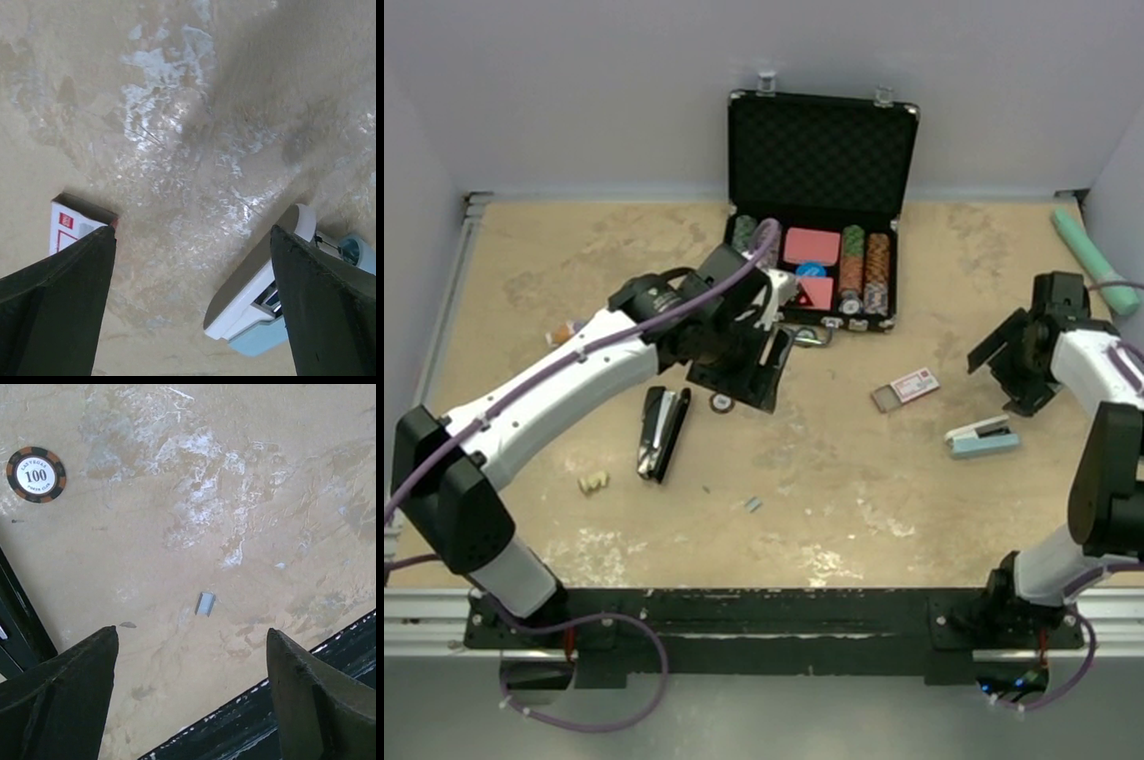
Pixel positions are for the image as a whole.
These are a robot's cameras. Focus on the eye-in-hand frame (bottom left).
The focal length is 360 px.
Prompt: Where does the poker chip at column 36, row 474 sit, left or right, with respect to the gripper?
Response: I'm going with left.

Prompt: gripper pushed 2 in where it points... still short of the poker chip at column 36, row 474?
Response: yes

